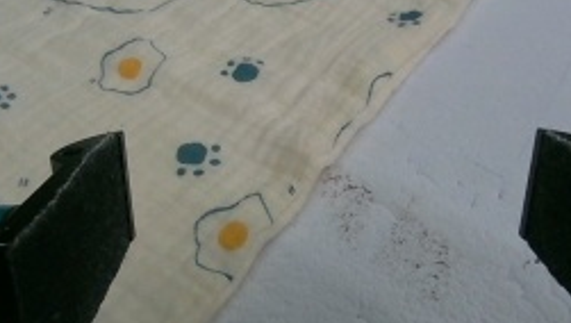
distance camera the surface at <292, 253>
15.4 centimeters.

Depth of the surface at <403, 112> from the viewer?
Looks like 18.7 centimeters.

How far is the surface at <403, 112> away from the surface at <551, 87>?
They're about 6.1 centimeters apart.

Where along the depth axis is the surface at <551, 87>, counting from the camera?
I'd say 19.4 centimeters.

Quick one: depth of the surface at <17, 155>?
17.7 centimeters or so.

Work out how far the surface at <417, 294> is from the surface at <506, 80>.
Estimated: 10.0 centimeters.

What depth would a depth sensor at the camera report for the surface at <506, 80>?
About 19.7 centimeters.

